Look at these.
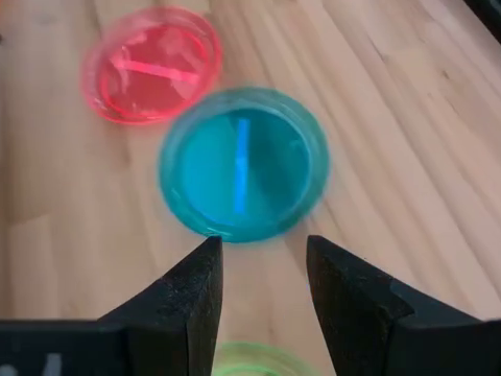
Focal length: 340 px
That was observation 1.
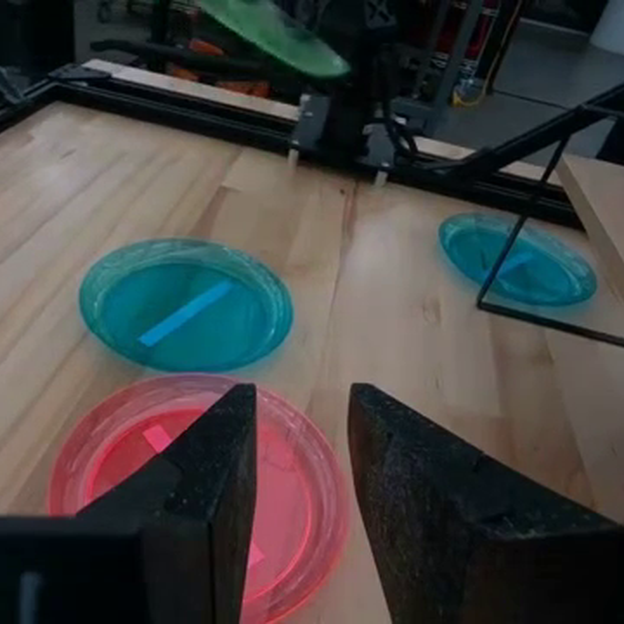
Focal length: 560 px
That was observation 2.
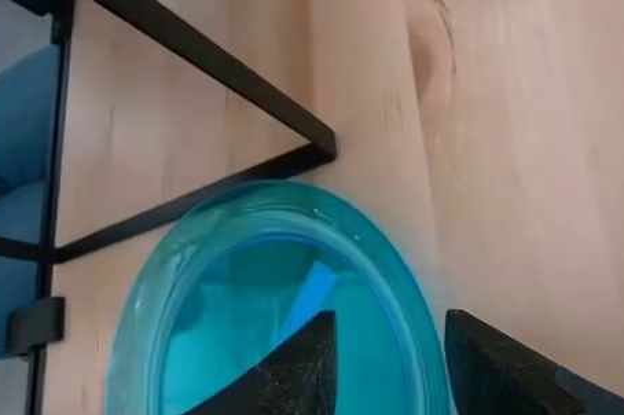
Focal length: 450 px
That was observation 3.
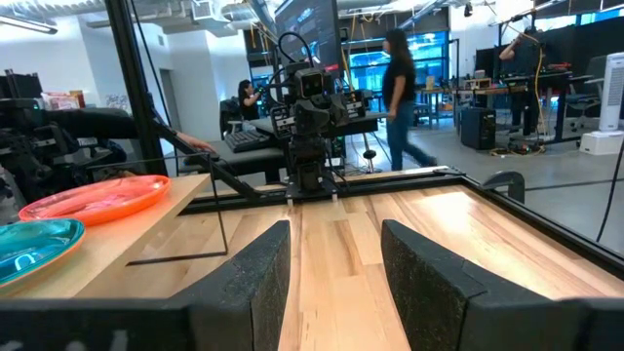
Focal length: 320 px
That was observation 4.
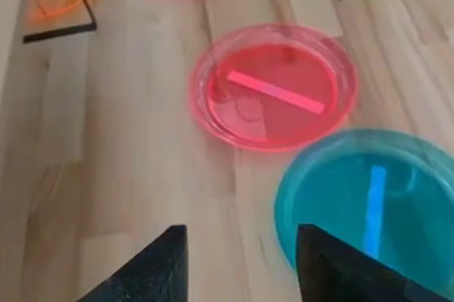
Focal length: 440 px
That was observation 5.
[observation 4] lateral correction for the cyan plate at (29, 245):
left
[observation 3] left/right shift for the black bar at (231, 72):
left: 5 centimeters
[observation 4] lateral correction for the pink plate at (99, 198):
left: 30 centimeters
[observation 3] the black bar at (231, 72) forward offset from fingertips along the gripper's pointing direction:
5 centimeters
